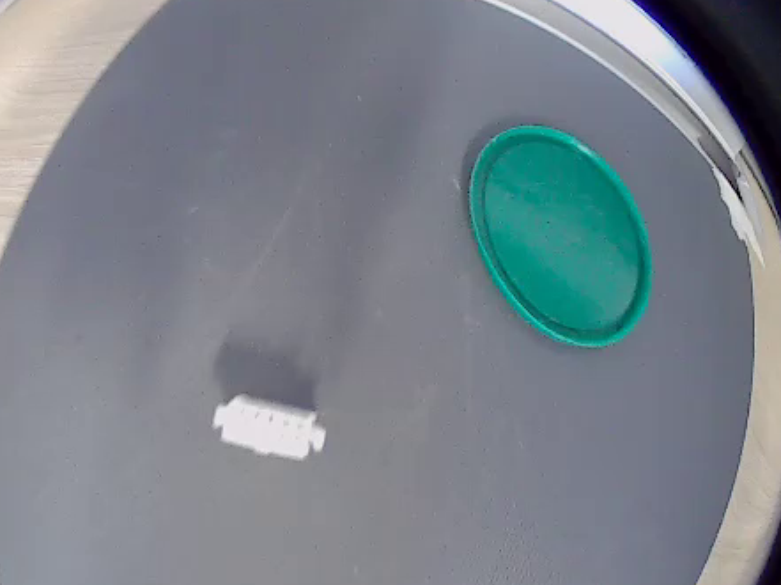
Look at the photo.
The green lid at pixel (556, 222) and the white terminal at pixel (266, 428): which one is nearer to the camera? Reply in plain English.
Answer:
Between the white terminal at pixel (266, 428) and the green lid at pixel (556, 222), the nearer to the camera turns out to be the white terminal.
How wide is the white terminal at pixel (266, 428) where the fingers would close on it? Reply in plain English.
Answer:
The real width of the white terminal at pixel (266, 428) is roughly 1.4 centimeters.
From end to end, how long is the white terminal at pixel (266, 428)? Reply in plain English.
Answer:
End to end, the white terminal at pixel (266, 428) spans about 3.0 centimeters.
Estimate how far the white terminal at pixel (266, 428) lies from the green lid at pixel (556, 222) in the physical scene. Reply in plain English.
Answer:
A string stretched from the green lid at pixel (556, 222) to the white terminal at pixel (266, 428) would measure 12.4 centimeters.
